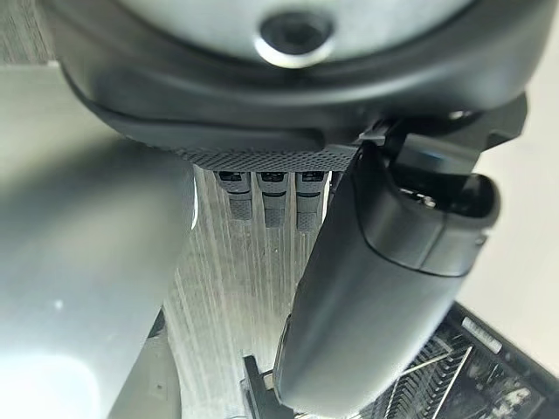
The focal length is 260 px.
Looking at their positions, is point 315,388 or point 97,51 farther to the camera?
point 315,388

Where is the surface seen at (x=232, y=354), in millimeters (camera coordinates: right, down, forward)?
(-201, 441, 879)

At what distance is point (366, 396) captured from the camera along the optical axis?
0.079 m

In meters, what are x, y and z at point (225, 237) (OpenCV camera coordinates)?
(-0.173, 0.043, 0.676)

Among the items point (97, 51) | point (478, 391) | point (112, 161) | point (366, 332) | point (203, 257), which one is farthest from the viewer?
point (203, 257)

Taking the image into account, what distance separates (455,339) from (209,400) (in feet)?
2.945

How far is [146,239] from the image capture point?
0.082m

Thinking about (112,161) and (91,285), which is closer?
(91,285)

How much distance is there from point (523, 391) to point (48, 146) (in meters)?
0.476

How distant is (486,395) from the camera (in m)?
0.365

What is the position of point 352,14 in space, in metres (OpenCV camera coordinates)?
(0.009, -0.030, 0.039)

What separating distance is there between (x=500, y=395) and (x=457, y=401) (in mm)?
92

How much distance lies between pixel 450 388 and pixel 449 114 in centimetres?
52.6

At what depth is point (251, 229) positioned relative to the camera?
0.692 metres

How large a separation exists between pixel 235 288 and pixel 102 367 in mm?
719

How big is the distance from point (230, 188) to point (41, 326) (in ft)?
0.361

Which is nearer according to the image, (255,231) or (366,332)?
(366,332)

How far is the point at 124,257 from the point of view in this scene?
7.1 cm

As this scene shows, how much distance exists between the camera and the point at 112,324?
0.224 feet

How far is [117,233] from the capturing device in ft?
0.225

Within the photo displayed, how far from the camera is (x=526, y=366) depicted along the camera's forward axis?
0.309 meters

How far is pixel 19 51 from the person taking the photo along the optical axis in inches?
17.76

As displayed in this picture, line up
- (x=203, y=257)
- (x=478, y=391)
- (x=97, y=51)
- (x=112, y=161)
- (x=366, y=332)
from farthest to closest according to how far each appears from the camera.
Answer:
1. (x=203, y=257)
2. (x=478, y=391)
3. (x=112, y=161)
4. (x=366, y=332)
5. (x=97, y=51)
